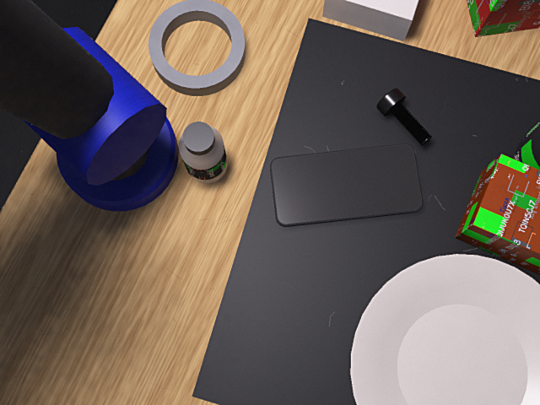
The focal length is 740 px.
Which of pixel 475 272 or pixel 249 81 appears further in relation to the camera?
pixel 249 81

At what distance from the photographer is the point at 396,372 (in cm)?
74.2

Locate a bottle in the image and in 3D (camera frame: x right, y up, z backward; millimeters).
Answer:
(203, 152), at (-63, 48, -707)

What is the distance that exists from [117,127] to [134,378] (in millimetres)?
280

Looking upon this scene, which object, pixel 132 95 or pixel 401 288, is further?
pixel 401 288

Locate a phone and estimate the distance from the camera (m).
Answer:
[345,185], 0.781 m

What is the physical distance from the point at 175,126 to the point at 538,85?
40.1cm

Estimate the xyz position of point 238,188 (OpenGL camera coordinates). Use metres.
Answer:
(-0.034, 0.015, -0.790)

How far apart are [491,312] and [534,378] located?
0.075m

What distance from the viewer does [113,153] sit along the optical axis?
629mm

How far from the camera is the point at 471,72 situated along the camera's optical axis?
81.8 cm

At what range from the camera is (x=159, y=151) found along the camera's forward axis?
763mm

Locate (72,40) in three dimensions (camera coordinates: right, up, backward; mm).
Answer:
(-143, 117, -537)

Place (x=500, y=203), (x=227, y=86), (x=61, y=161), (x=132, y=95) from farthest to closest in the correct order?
(x=227, y=86) > (x=61, y=161) > (x=500, y=203) > (x=132, y=95)

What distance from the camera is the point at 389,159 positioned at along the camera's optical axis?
78.7 centimetres

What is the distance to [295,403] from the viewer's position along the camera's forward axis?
2.426 feet

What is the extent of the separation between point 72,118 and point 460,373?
450 mm

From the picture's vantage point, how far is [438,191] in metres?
0.788

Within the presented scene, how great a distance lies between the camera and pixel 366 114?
807 millimetres
